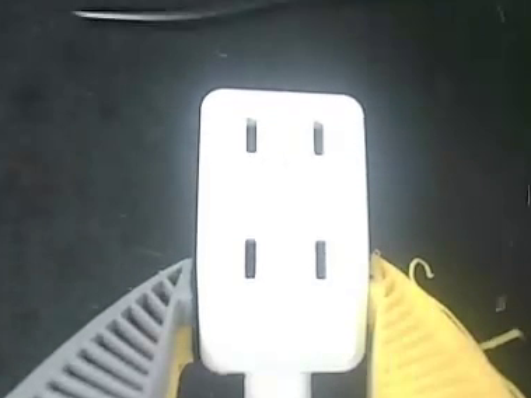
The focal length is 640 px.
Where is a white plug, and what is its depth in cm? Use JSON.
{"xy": [282, 185], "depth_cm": 12.4}
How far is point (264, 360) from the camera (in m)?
0.119
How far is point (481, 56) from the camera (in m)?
0.200
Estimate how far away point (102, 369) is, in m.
0.097
